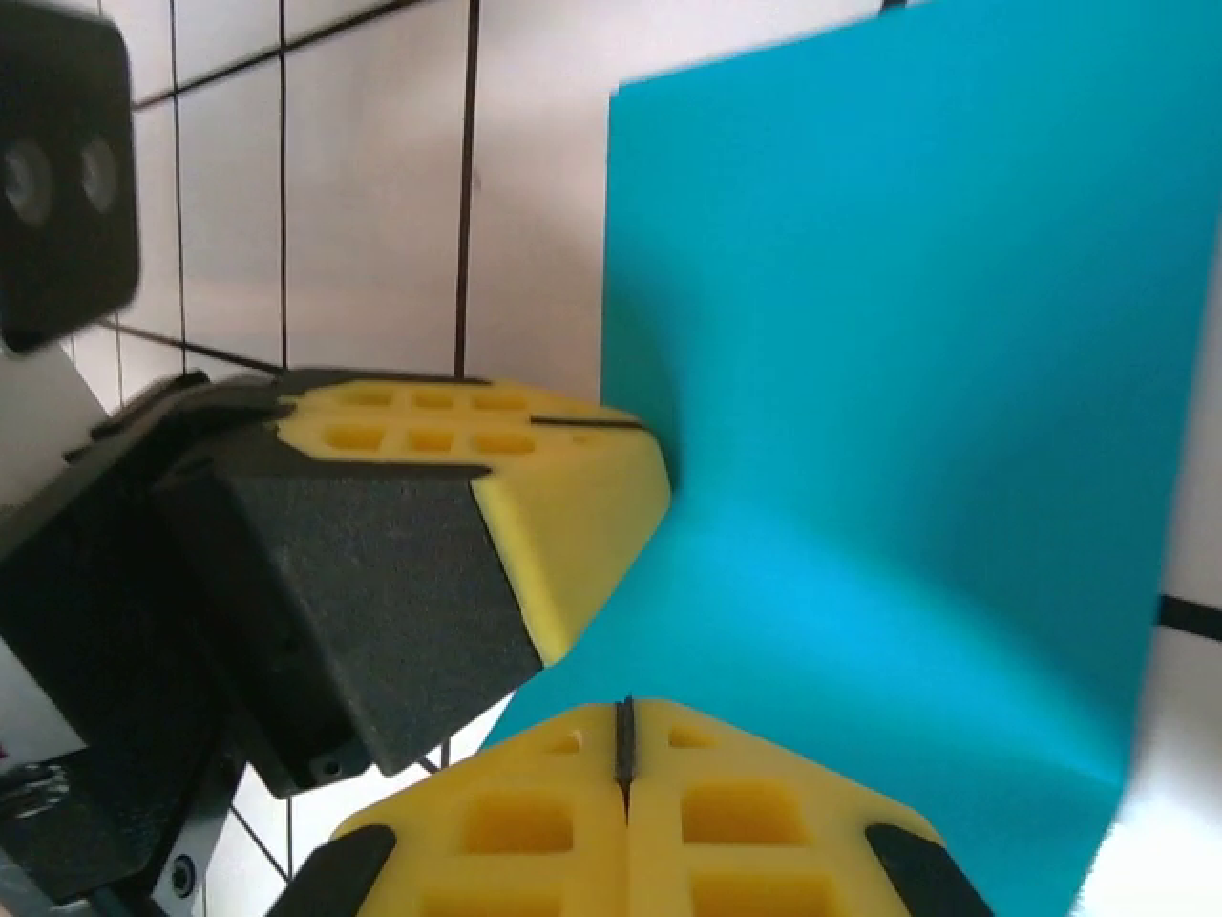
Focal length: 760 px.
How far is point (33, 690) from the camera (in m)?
0.085
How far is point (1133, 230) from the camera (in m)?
0.089
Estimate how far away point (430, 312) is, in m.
0.190
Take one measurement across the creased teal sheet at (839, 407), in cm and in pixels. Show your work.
Physical size: about 9.3 cm
Edge pixels: (605, 363), (1175, 470)
Size in pixels = sqrt((1175 - 605)^2 + (470 - 363)^2) = 580 px
